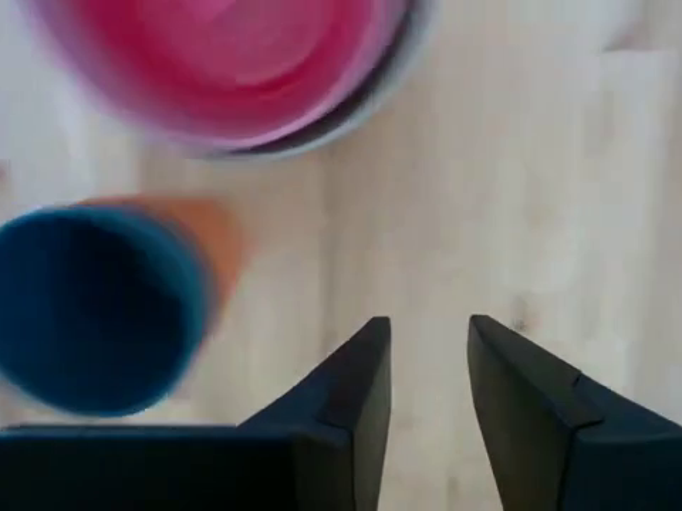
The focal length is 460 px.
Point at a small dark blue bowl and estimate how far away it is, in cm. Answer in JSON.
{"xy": [90, 288], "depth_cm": 21.5}
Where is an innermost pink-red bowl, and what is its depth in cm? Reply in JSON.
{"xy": [222, 71], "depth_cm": 23.8}
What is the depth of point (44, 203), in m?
0.27
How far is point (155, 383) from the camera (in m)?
0.18
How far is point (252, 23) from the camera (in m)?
0.24
